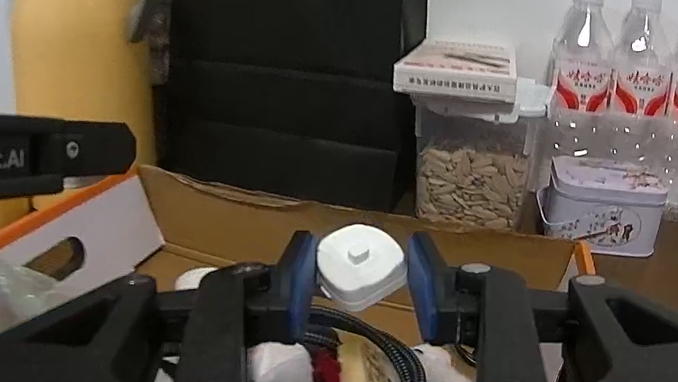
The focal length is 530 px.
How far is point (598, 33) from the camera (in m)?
0.478
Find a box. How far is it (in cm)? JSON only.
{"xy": [28, 240], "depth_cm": 27.5}
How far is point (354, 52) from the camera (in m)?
0.467
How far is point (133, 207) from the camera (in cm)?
37.0
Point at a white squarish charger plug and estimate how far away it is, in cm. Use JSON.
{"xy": [362, 266], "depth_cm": 12.9}
